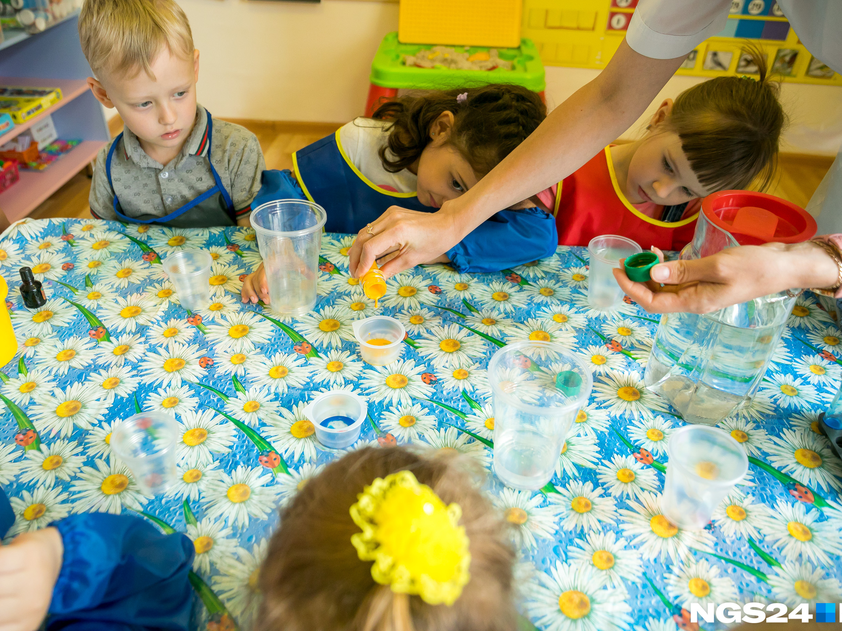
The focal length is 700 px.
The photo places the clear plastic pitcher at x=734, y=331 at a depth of sixty-four centimetres.
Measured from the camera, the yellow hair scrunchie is forty-one centimetres away.
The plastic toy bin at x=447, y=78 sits one hundred seventy-six centimetres from the camera.
